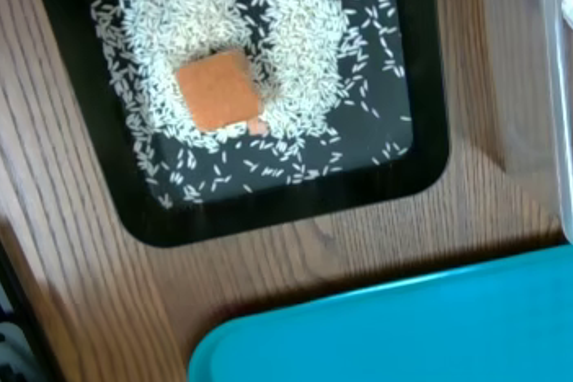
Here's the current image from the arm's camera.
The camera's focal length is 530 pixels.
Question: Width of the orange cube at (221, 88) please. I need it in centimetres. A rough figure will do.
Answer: 4 centimetres.

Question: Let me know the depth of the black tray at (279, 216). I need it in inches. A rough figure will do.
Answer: 13 inches.

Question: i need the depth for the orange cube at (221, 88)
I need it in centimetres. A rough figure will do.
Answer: 28 centimetres.

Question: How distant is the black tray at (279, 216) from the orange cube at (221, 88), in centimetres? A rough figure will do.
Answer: 8 centimetres.

